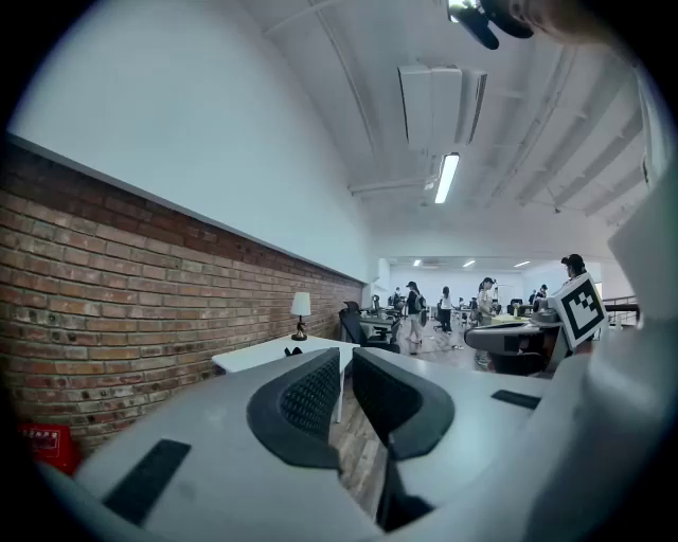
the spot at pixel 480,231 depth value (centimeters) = 293.7
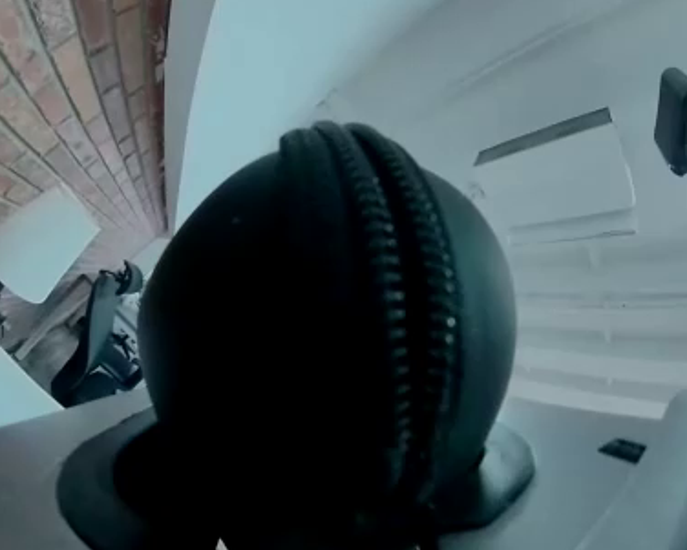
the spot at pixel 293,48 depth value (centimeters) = 54.7
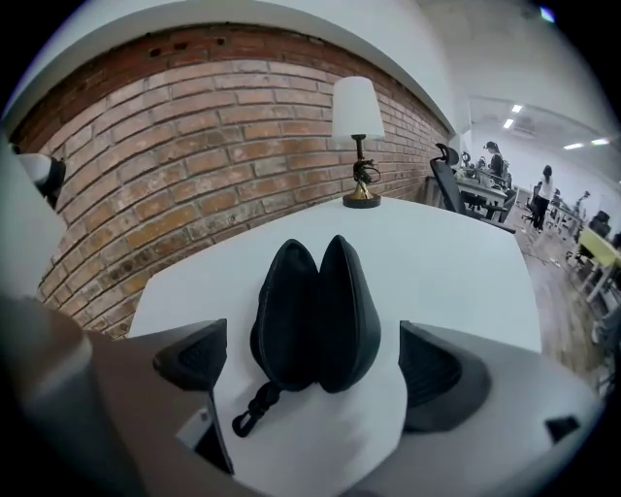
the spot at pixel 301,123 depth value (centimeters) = 40.5
